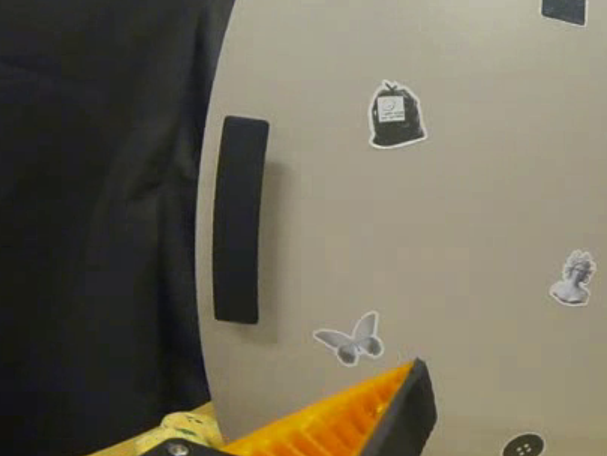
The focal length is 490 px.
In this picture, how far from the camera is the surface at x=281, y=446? 113 mm.
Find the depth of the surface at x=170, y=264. 1042 mm.
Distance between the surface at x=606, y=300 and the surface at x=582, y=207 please 95 mm.
